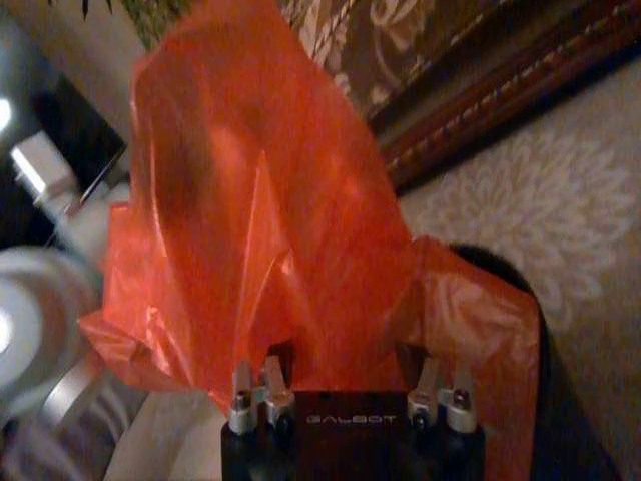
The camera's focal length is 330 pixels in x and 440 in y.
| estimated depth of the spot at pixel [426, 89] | 724 millimeters |
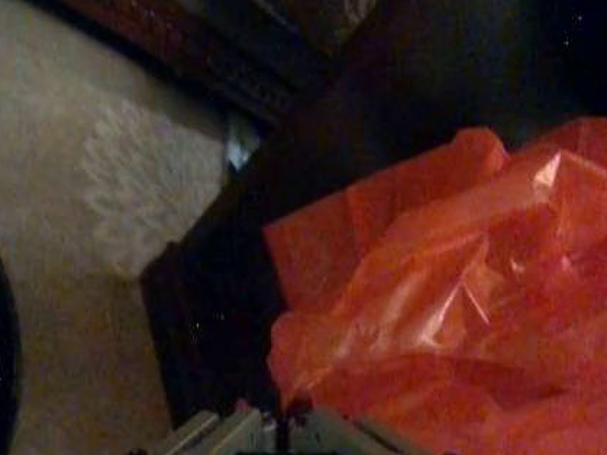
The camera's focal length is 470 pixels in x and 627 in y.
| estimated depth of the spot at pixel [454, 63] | 510 millimeters |
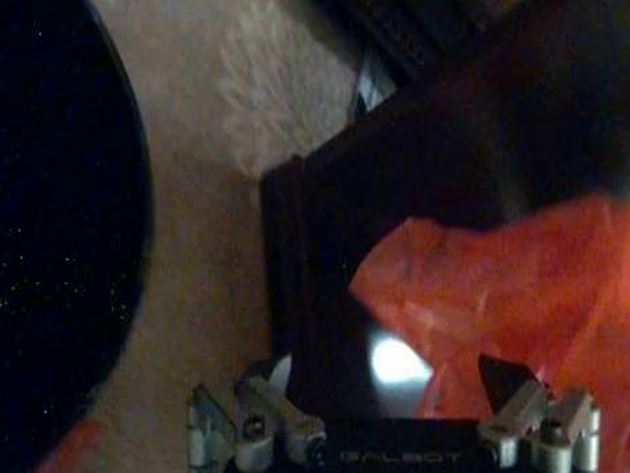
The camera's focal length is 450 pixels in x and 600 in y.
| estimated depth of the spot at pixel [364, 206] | 574 millimeters |
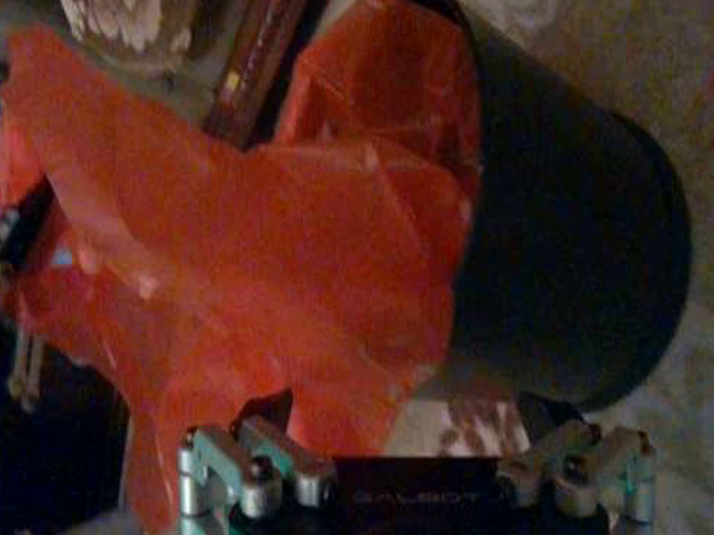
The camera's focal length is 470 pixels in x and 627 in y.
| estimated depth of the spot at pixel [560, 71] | 487 millimeters |
